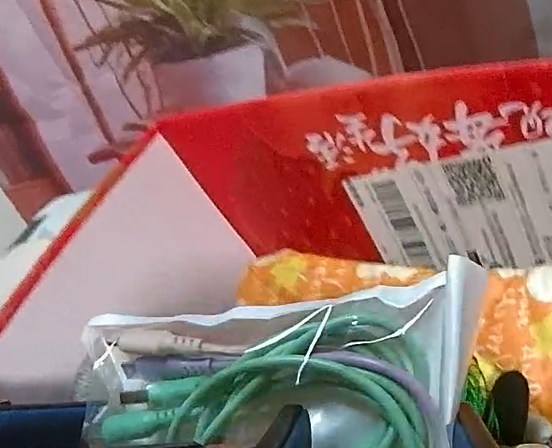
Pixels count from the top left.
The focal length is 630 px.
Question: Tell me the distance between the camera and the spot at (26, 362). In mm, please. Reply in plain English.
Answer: Approximately 264 millimeters.

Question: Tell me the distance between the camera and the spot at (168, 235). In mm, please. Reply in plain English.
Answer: Approximately 343 millimeters.

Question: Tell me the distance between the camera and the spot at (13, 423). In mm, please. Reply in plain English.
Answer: Approximately 187 millimeters.

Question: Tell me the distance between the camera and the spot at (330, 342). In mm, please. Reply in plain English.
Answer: Approximately 159 millimeters.

